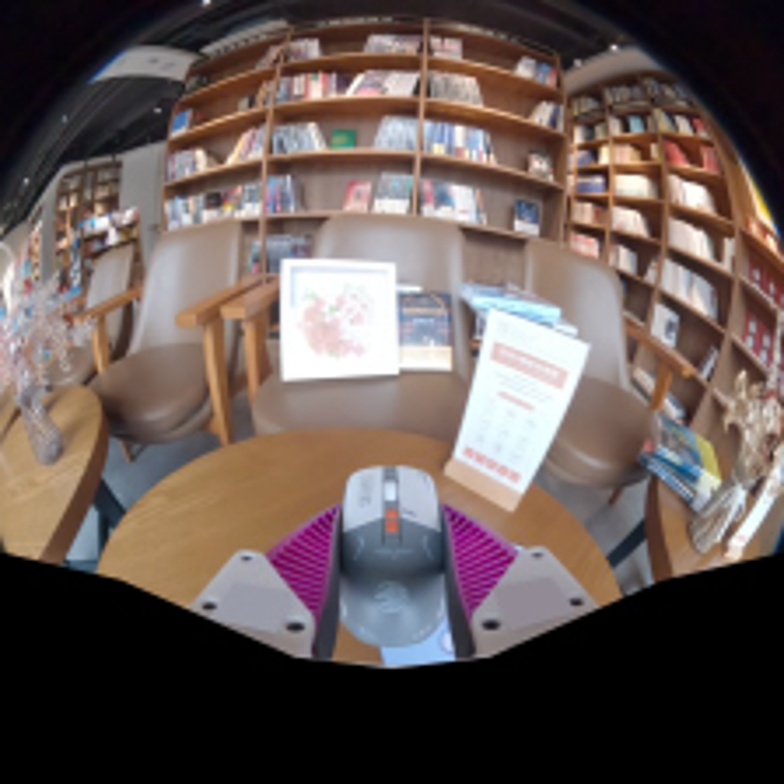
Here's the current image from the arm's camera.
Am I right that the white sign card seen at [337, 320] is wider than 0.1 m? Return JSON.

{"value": true}

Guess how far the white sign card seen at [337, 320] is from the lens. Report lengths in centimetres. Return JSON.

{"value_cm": 72.5}

